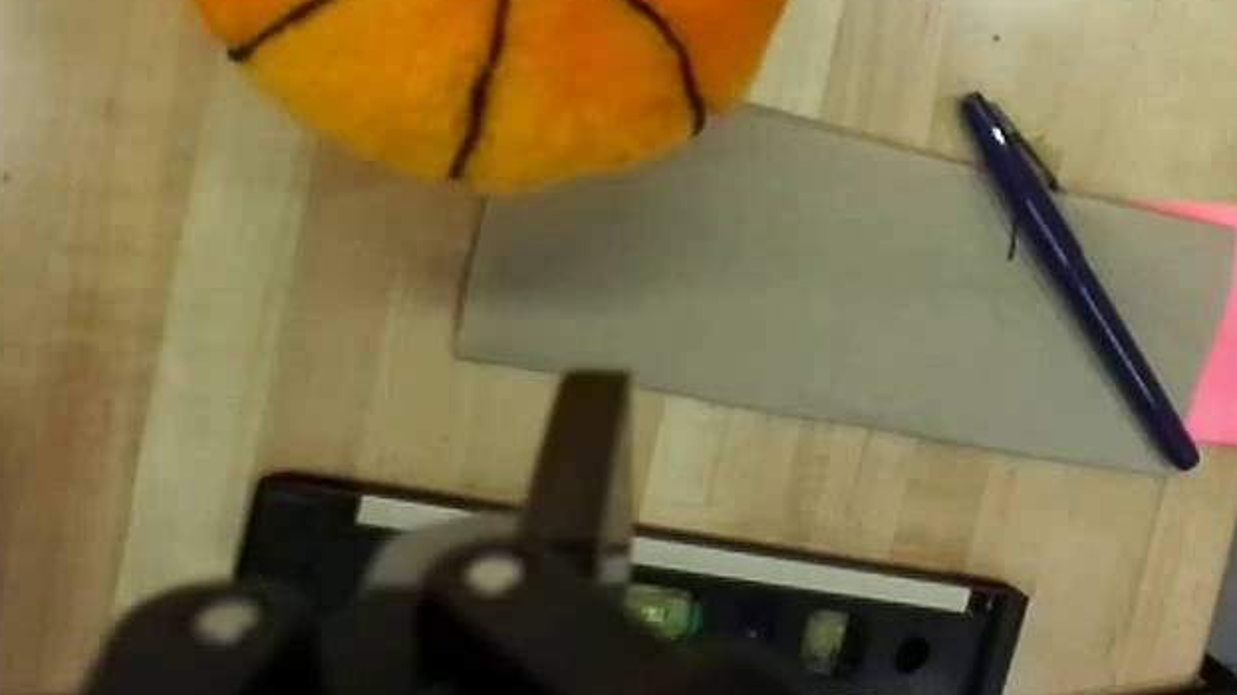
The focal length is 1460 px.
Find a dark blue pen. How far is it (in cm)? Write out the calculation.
Pixel: (1027, 195)
Opposite edges: (966, 96), (1183, 470)
Span in pixels = sqrt((1183 - 966)^2 + (470 - 96)^2) = 432 px
Physical span: about 13.3 cm
Distance = focal length * physical span / span in pixels = 1460 * 13.3 / 432 = 44.9 cm
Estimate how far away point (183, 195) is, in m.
0.356
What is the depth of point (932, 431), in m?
0.423
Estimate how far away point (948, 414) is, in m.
0.423
